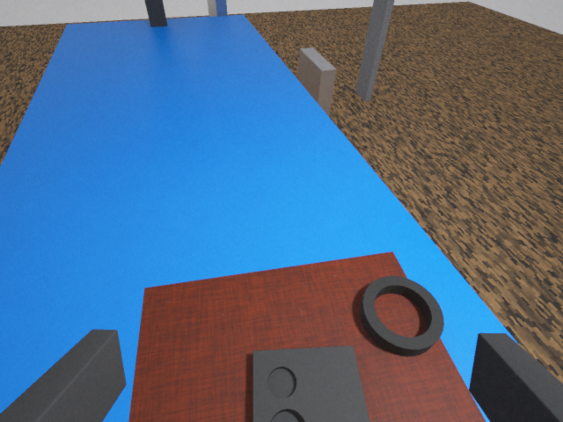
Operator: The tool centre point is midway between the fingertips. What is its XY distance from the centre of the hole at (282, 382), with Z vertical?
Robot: 3.5 inches
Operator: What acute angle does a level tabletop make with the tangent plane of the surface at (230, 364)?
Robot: 0 degrees
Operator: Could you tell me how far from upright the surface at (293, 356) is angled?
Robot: 90 degrees
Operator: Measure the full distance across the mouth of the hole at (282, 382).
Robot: 1.4 inches
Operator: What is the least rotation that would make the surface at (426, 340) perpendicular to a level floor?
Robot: 89 degrees
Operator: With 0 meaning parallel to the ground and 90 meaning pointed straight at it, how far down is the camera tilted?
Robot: 45 degrees
